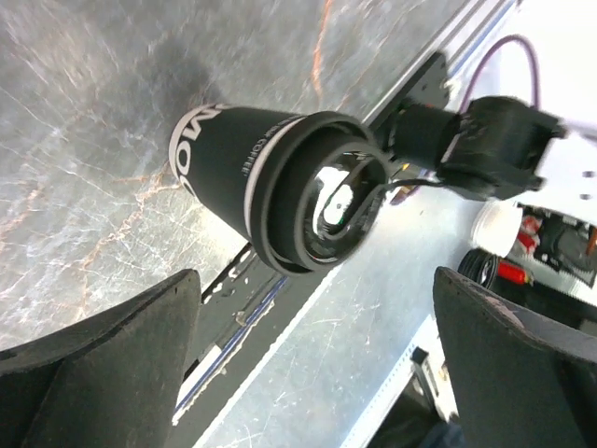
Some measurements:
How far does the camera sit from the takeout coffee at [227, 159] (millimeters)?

It's about 206 mm away.

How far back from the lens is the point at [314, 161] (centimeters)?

18.0 cm or so.

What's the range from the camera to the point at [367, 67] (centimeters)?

It's about 36.7 cm away.

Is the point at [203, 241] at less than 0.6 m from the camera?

yes

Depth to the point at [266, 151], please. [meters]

0.186 m.

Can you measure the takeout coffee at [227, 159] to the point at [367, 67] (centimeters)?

Around 21.9 cm.

